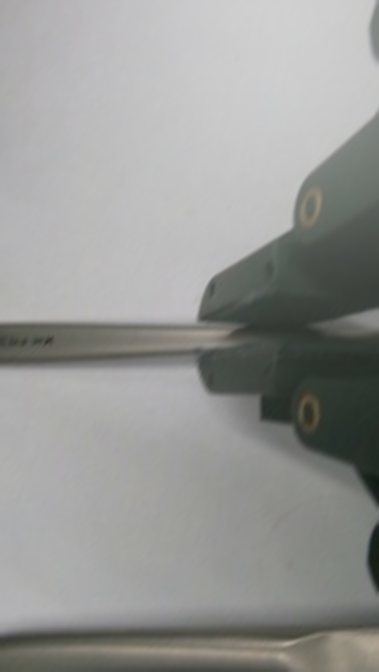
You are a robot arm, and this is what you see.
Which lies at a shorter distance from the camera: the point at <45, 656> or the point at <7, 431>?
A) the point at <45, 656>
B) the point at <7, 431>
A) the point at <45, 656>

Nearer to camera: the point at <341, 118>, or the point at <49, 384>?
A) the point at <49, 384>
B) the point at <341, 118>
B) the point at <341, 118>

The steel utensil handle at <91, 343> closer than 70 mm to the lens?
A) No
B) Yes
A) No

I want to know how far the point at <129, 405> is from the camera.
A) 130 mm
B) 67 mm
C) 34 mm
A) 130 mm

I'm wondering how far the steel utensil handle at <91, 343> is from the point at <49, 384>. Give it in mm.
21 mm

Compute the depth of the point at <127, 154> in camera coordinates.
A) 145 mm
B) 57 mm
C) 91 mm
A) 145 mm

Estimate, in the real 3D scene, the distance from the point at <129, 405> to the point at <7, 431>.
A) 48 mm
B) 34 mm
A) 48 mm

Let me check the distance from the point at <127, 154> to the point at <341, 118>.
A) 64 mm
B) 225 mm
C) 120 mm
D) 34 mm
A) 64 mm

